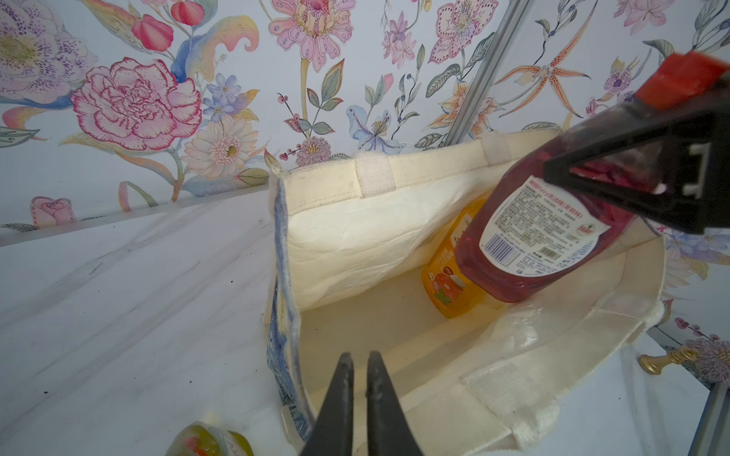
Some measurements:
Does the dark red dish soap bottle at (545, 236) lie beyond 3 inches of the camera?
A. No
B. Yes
B.
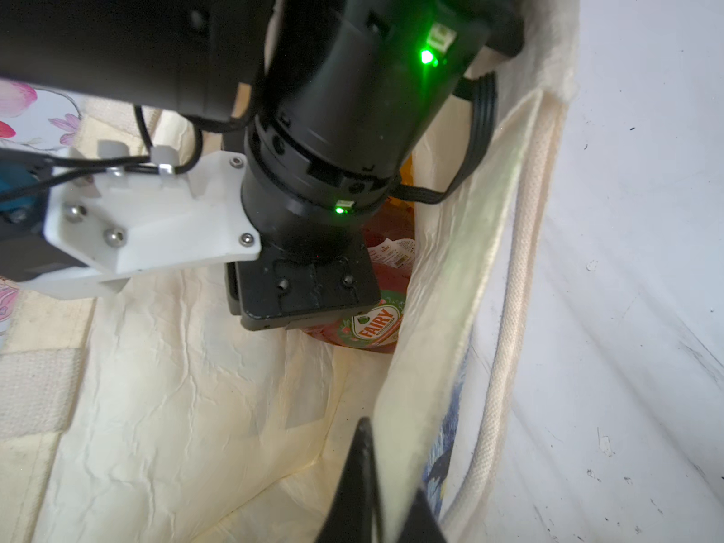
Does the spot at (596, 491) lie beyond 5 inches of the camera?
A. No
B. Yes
B.
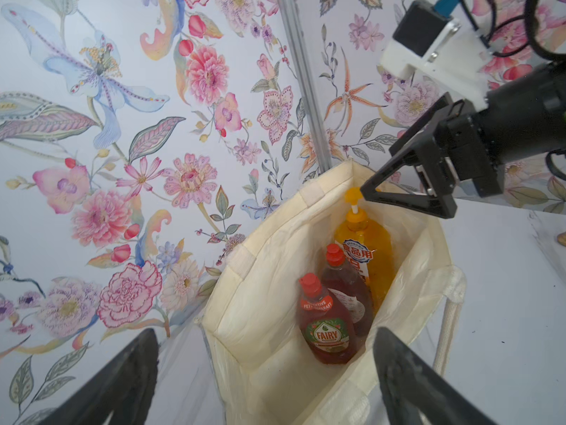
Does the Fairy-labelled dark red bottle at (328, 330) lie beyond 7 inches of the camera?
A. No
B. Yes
B.
